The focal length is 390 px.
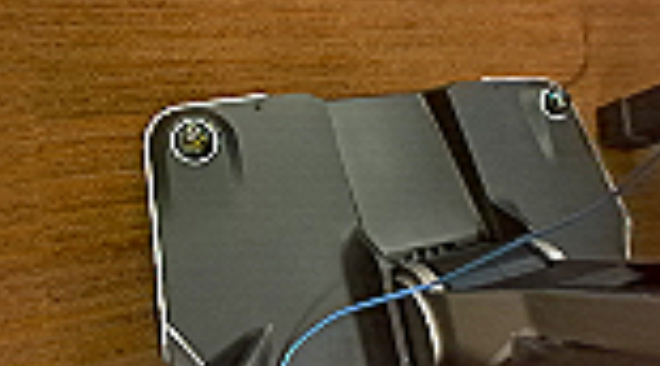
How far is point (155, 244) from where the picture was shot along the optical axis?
402mm

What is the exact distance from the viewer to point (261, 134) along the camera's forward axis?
46.9 cm

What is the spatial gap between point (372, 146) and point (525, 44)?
0.504m

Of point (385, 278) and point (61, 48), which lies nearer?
point (385, 278)

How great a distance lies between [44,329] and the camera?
0.590 m

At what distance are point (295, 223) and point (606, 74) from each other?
2.873ft

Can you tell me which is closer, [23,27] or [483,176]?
[483,176]

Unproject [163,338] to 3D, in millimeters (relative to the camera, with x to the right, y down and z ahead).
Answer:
(-163, 153, 379)

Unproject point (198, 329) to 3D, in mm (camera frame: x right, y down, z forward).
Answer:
(-133, 148, 388)

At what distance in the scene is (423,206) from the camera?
52.5 centimetres

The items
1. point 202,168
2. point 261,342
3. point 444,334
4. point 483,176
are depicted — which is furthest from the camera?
point 483,176

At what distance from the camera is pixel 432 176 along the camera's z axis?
0.548 meters

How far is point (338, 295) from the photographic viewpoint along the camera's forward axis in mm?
418

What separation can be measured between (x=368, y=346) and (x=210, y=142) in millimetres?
281

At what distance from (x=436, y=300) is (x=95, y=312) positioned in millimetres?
564

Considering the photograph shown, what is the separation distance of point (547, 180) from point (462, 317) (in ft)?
1.058

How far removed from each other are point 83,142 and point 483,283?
0.533 metres

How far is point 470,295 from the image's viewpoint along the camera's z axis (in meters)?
0.338

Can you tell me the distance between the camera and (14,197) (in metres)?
0.570

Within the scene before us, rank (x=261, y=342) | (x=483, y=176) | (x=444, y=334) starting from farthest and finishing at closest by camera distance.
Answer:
(x=483, y=176), (x=444, y=334), (x=261, y=342)

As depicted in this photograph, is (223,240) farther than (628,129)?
No

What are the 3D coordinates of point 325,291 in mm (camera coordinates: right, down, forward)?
(-5, 117, 418)

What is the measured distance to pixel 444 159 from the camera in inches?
22.25
